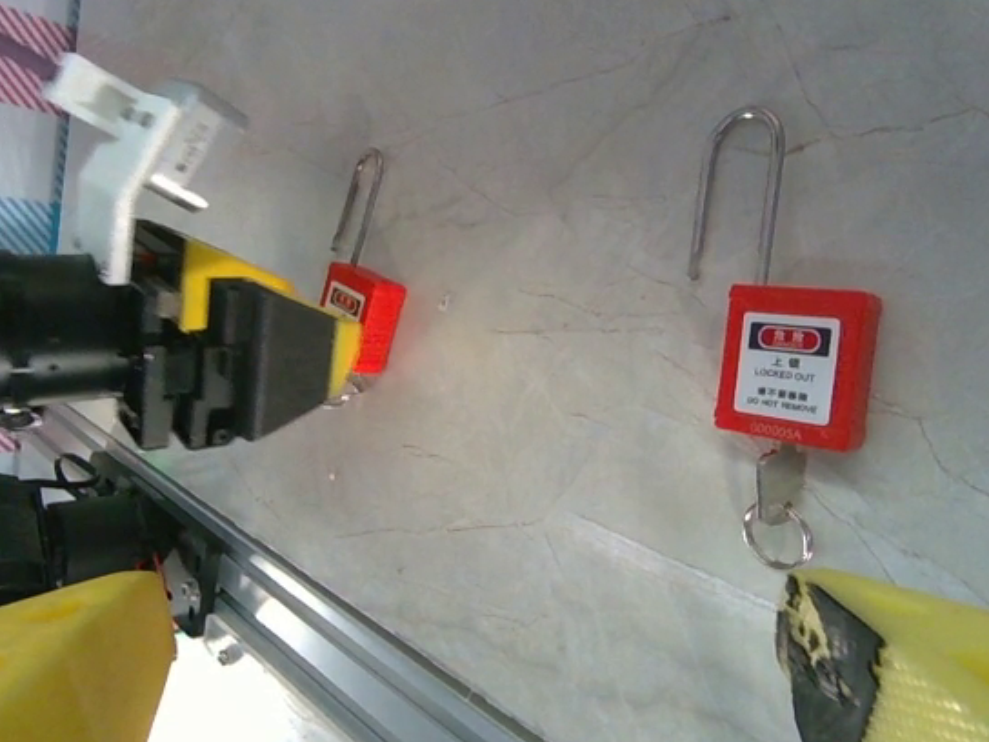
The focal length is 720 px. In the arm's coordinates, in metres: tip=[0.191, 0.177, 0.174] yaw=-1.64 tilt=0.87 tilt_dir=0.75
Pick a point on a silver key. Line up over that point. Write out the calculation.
Silver key: pixel (773, 484)
Spot straight below the gripper: (824, 485)
Error right in the picture ~ -0.012 m
Error up in the picture ~ 0.000 m
Picture right, in the arm's axes = (cos(yaw), sin(yaw)) = (cos(-1.64), sin(-1.64)) = (-0.069, -0.998)
Picture up, in the arm's axes = (-sin(yaw), cos(yaw)) = (0.998, -0.069)
Move = error right * picture right + error up * picture up = -0.012 * (-0.069, -0.998) + 0.000 * (0.998, -0.069) = (0.001, 0.012) m
Target = tip + move = (0.191, 0.177) + (0.001, 0.012) = (0.192, 0.189) m
Length of the move = sqrt(0.001**2 + 0.012**2) = 0.012 m
Lined up to begin with (within 0.02 m)? 0.012 < 0.02, so yes
